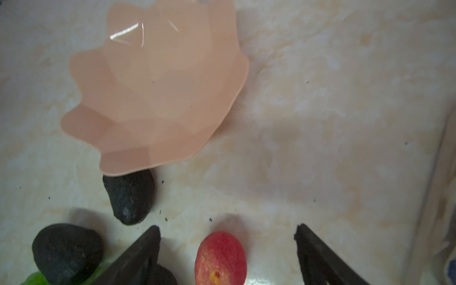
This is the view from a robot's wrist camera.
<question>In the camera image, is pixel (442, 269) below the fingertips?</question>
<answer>yes</answer>
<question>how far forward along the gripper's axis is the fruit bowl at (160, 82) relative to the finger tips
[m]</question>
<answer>0.214 metres</answer>
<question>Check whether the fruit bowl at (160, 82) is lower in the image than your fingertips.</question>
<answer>no</answer>
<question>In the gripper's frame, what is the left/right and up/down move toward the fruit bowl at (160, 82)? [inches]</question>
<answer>left 4.1 inches, up 2.0 inches</answer>
